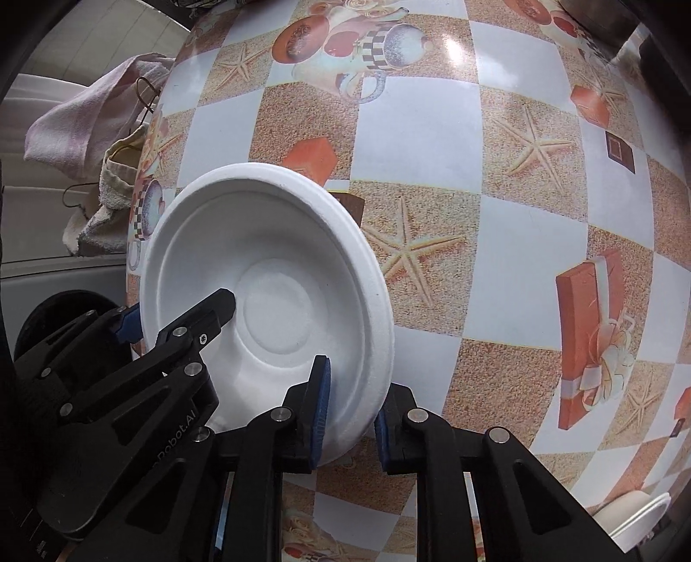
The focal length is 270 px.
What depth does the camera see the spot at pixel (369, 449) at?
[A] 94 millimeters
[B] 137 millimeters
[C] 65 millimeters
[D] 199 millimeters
B
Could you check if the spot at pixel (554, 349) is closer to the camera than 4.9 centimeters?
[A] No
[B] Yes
A
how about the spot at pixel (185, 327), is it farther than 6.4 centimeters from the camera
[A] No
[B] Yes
B
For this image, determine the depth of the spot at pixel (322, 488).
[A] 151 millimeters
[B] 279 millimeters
A
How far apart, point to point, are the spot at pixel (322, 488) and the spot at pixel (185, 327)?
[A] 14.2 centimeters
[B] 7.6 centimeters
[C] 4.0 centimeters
A
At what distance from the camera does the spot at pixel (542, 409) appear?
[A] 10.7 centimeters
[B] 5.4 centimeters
A
